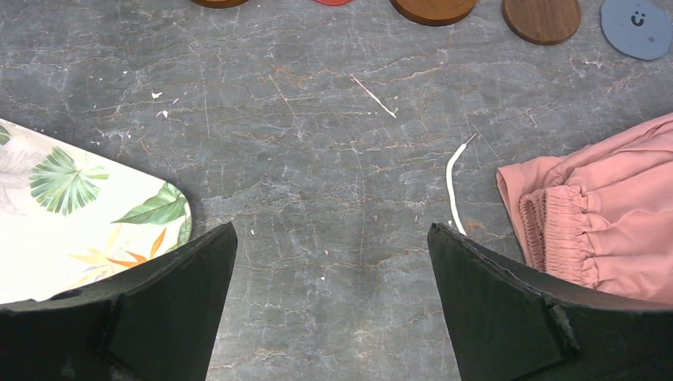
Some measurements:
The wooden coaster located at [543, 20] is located four hundred three millimetres from the end effector's fingertips.
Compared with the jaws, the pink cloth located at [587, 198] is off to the right.
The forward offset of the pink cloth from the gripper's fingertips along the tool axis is one hundred two millimetres.
